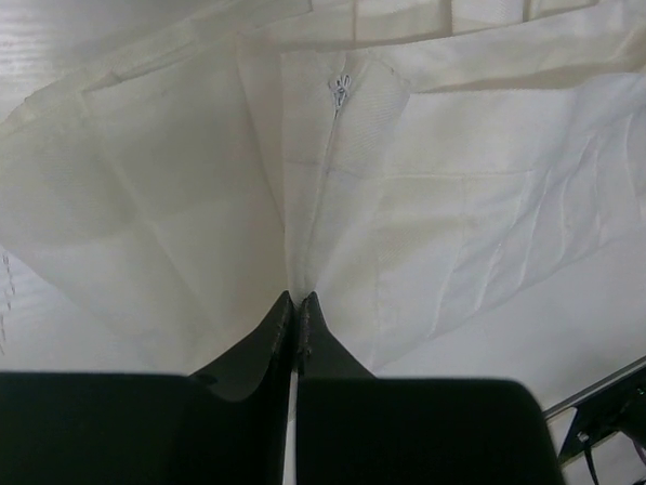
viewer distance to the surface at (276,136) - 0.184 metres
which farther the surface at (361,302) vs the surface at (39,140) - The surface at (361,302)
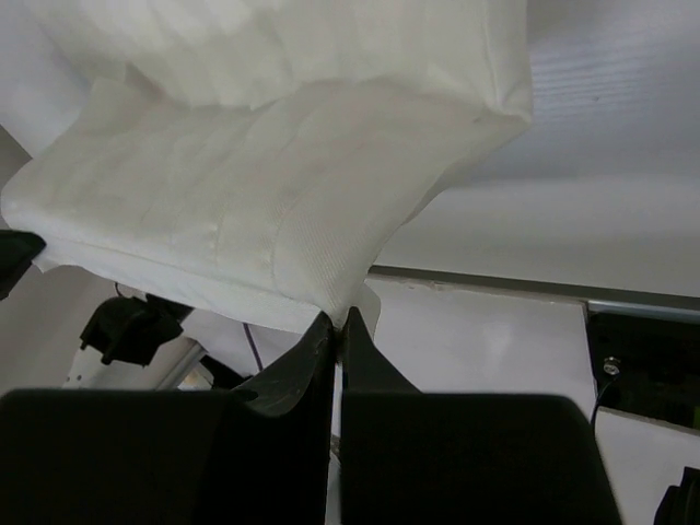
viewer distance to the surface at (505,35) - 0.180 metres
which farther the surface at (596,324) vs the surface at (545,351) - The surface at (545,351)
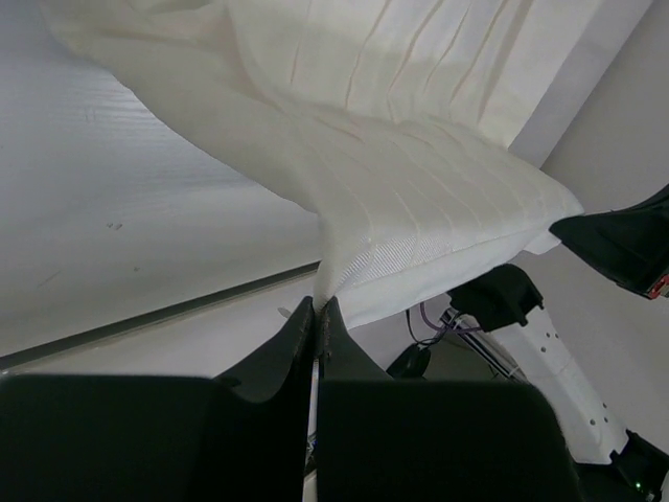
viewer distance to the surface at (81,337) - 0.267 metres
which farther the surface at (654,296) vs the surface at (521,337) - The surface at (521,337)
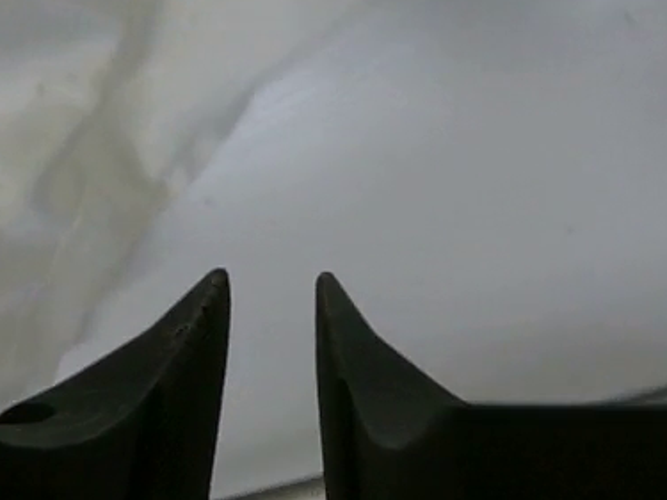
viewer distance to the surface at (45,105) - 0.240 metres
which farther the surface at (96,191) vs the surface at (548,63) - The surface at (96,191)
